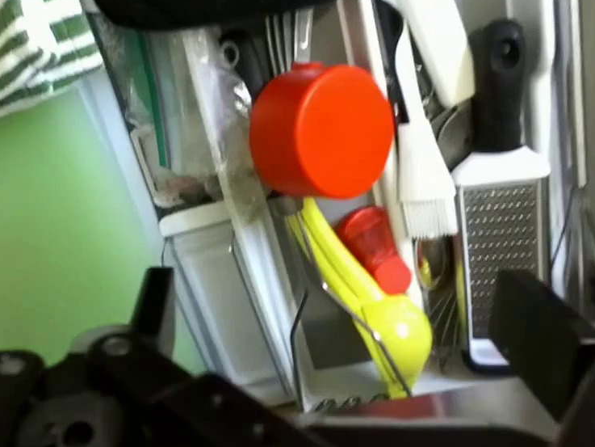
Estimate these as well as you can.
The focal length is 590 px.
Prompt: Compute the depth difference, the grater at (x=503, y=246) minus the red cup at (x=320, y=130). Answer in a sentence.
Response: The grater at (x=503, y=246) sits deeper in the scene than the red cup at (x=320, y=130), by 4.4 in.

Prompt: Which one's nearer, pixel (x=173, y=143) or pixel (x=261, y=325)? Answer in a sentence.
Response: Depth-wise, of pixel (x=173, y=143) and pixel (x=261, y=325), the nearer is pixel (x=173, y=143).

Prompt: Given pixel (x=263, y=437) and pixel (x=104, y=143), return the one farther from the camera. Answer in a sentence.
Response: Depth comparison of pixel (x=263, y=437) and pixel (x=104, y=143): the farther is pixel (x=104, y=143).

Prompt: Which has the lower depth value, pixel (x=88, y=385) or pixel (x=165, y=158)? Answer in a sentence.
Response: Between pixel (x=88, y=385) and pixel (x=165, y=158), the one more in the foreground is pixel (x=88, y=385).

Prompt: How far is pixel (x=464, y=48) from me, looking through this camera? Answer in a sentence.
Response: In camera coordinates, pixel (x=464, y=48) has a depth of 16.2 in.

Prompt: Say how far the red cup at (x=320, y=130) is from pixel (x=261, y=325). Answer in a sentence.
Response: The vector from the red cup at (x=320, y=130) to pixel (x=261, y=325) has a length of 7.2 in.

